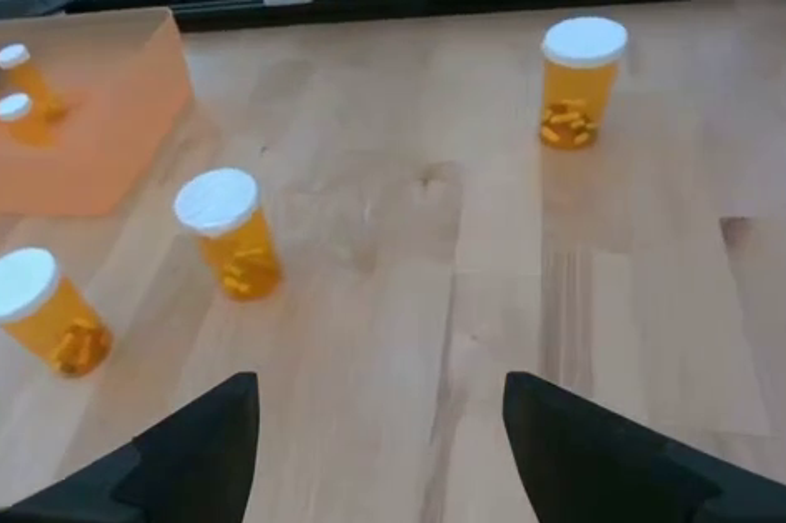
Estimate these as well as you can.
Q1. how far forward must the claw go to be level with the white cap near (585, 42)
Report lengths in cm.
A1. 24.6 cm

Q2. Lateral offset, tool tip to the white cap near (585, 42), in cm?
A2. 13.3 cm to the right

